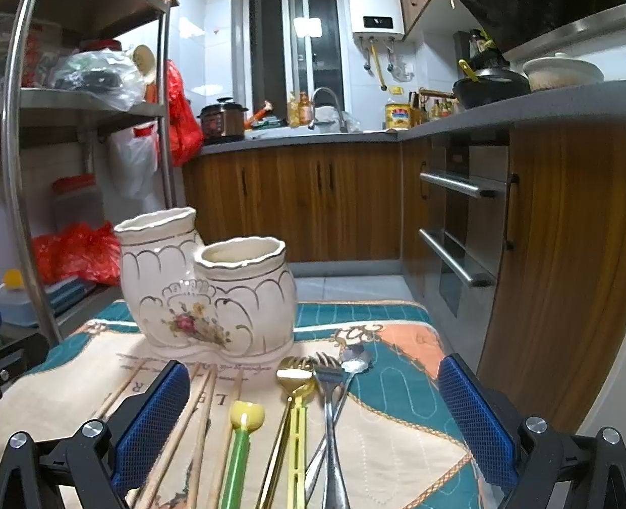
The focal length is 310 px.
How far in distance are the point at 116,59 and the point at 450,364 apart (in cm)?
78.4

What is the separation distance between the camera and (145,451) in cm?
6.5

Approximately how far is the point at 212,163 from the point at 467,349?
149.7cm

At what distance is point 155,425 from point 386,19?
2265 millimetres

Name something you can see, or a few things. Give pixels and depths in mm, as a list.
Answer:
- holder [207,287]: 242 mm

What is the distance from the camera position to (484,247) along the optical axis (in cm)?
65.0

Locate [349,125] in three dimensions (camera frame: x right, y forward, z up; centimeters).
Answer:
(23.5, 190.5, 84.5)

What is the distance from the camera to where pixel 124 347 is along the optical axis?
0.931 feet

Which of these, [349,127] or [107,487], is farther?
[349,127]

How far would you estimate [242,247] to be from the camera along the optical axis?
0.985ft

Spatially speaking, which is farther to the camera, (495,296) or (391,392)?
(495,296)

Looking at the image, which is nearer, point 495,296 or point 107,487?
point 107,487

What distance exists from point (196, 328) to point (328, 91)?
6.581 feet

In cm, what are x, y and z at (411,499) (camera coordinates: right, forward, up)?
(5.5, 12.5, -13.4)

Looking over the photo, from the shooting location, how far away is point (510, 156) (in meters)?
0.494

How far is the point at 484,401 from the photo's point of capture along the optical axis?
7.3 centimetres

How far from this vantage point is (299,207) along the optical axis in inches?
64.54

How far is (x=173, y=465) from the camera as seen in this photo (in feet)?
0.500
